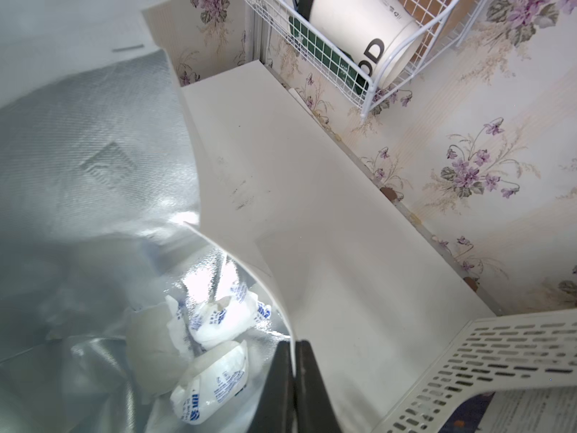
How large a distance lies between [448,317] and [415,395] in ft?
0.464

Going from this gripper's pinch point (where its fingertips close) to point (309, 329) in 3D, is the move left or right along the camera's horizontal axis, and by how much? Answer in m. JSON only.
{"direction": "right", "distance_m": 0.031}

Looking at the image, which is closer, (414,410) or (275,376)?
(275,376)

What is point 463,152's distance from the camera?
0.392 meters

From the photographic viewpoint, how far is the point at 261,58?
24.58 inches

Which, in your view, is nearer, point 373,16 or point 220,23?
point 373,16

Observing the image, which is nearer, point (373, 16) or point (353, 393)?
point (373, 16)

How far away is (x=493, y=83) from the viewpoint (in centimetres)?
32.8

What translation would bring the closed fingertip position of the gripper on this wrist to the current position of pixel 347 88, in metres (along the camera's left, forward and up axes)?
(-0.069, 0.191, 0.192)

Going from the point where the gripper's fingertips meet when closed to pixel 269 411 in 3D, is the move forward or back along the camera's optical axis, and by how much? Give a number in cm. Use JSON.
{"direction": "back", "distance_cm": 3.2}

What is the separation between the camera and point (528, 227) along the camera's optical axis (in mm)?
374

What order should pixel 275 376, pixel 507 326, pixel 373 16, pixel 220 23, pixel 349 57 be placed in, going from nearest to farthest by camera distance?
1. pixel 275 376
2. pixel 373 16
3. pixel 349 57
4. pixel 507 326
5. pixel 220 23

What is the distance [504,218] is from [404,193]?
0.538 feet

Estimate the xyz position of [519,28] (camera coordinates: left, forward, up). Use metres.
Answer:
(-0.276, 0.286, 0.210)

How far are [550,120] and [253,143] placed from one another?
446 millimetres

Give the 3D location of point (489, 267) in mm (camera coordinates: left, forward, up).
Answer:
(-370, 445, -88)

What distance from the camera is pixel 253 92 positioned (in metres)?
0.554

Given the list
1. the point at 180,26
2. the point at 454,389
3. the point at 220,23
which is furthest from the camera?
the point at 220,23

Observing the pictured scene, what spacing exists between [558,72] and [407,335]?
14.68 inches

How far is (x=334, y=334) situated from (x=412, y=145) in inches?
13.40

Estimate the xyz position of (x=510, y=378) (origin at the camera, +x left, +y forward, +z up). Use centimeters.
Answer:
(-24.6, 26.8, -16.7)

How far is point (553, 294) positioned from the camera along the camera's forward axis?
0.390 meters

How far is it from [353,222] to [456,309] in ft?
0.732

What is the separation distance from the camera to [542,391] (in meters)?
0.244

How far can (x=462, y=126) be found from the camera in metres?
0.377

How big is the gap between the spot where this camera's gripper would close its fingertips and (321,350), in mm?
296

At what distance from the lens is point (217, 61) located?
0.581 m
